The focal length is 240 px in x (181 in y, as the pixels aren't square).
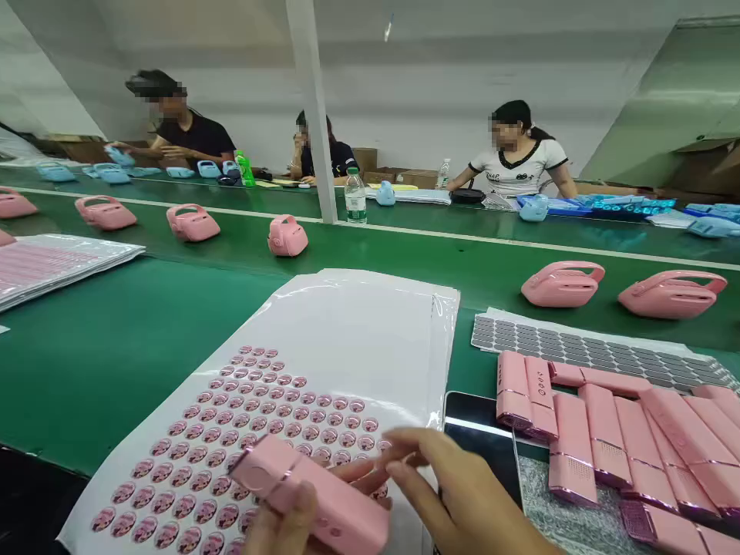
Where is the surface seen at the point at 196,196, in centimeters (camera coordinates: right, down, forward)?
(-114.3, -70.7, 167.6)

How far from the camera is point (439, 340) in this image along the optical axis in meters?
0.362

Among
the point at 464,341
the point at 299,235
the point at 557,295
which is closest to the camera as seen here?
the point at 464,341

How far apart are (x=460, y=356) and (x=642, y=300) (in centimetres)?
38.7

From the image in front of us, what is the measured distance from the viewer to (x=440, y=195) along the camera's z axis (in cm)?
113.1

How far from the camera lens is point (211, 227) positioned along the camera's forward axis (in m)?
0.739

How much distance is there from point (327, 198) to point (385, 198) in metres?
0.313

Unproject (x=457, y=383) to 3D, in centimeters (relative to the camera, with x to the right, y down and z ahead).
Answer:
(12.4, 19.7, 32.4)

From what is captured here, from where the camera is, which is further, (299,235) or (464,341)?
(299,235)

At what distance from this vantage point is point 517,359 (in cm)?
31.7

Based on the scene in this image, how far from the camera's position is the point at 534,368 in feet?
1.002

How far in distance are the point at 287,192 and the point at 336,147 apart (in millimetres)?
457

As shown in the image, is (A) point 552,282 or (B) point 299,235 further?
(B) point 299,235

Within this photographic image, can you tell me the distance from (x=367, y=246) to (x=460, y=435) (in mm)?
753

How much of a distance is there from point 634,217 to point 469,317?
4.091 ft

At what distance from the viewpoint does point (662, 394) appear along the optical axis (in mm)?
246

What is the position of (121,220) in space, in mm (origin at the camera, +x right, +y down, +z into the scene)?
(-775, -233, 803)

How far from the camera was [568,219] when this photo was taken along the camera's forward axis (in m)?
1.037

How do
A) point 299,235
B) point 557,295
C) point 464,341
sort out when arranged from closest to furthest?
point 464,341, point 557,295, point 299,235

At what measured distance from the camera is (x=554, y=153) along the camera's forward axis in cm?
118.7

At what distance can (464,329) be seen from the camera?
1.292 ft

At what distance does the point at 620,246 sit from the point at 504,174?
760 mm

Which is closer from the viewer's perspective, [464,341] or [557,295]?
[464,341]
